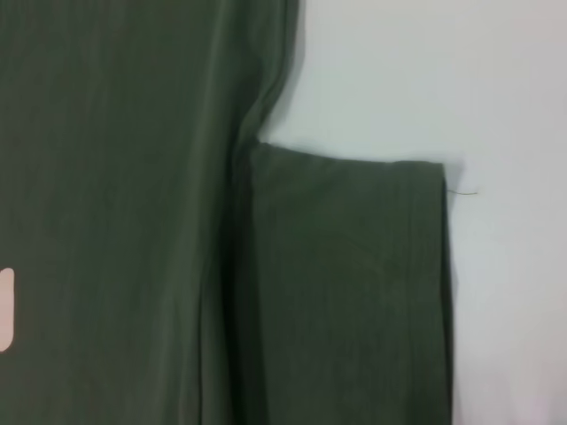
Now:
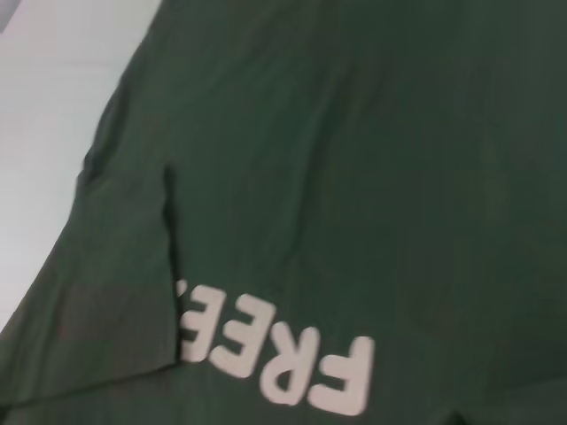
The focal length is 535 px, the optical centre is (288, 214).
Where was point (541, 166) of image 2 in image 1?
[140, 46]
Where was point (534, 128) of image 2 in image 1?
[130, 13]
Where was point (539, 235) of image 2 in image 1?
[145, 111]
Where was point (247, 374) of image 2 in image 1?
out of view
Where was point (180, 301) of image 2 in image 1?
out of view
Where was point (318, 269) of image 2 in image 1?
out of view
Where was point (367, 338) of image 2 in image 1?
[11, 269]
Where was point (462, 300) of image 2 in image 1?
[90, 196]
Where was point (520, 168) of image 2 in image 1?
[123, 54]
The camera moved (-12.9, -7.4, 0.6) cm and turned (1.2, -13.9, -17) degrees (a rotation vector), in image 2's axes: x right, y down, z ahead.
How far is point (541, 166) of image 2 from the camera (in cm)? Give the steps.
Match in image 1: (140, 46)
Lens distortion: small
Corrected for the turn = (140, 46) rotated by (-1.2, 13.9, 17) degrees = (324, 46)
Disparity in x = 324 - 541 = -217 px
Pixels from centre = 324 - 288 = 36 px
Depth = (focal length · move right - pixels from centre · move ahead) / disparity = (535 · (-12.9) - 36 · 0.6) / (-217) = (-6901.5 - 21.6) / (-217) = -6923.1 / (-217) = 31.9 cm
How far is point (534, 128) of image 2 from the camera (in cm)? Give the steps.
Match in image 1: (130, 13)
Lens distortion: small
Corrected for the turn = (130, 13) rotated by (-1.2, 13.9, 17) degrees = (324, 14)
Disparity in x = 324 - 534 = -210 px
Pixels from centre = 324 - 288 = 36 px
Depth = (focal length · move right - pixels from centre · move ahead) / disparity = (535 · (-12.9) - 36 · 0.6) / (-210) = (-6901.5 - 21.6) / (-210) = -6923.1 / (-210) = 33.0 cm
